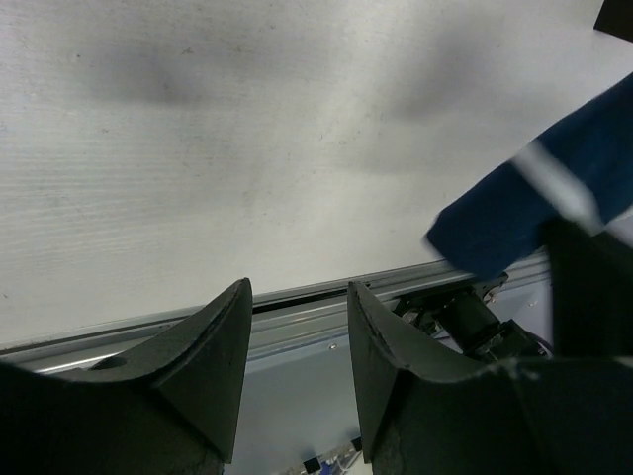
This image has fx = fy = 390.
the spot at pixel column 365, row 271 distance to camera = 39 cm
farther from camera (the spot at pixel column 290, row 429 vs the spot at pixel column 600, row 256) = the spot at pixel column 290, row 429
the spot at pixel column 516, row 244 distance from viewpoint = 17 cm
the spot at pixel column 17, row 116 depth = 17 cm
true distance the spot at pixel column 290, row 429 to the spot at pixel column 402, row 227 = 41 cm
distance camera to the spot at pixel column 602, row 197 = 15 cm
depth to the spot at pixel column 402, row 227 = 36 cm
